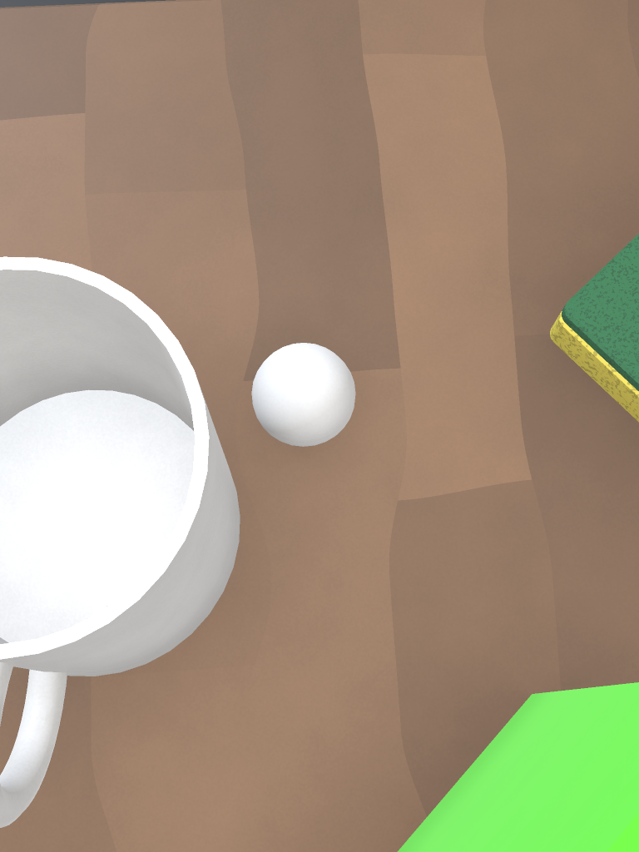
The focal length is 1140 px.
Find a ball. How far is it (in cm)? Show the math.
Location: (304, 394)
Edge pixels: (267, 358), (340, 431)
Size in pixels = sqrt((340 - 267)^2 + (431 - 358)^2) = 103 px
Real size: about 2.9 cm
Depth = focal length * real size / size in pixels = 1140 * 2.9 / 103 = 32.1 cm
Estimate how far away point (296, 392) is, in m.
0.314
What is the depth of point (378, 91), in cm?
37.0
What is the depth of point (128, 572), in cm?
32.7
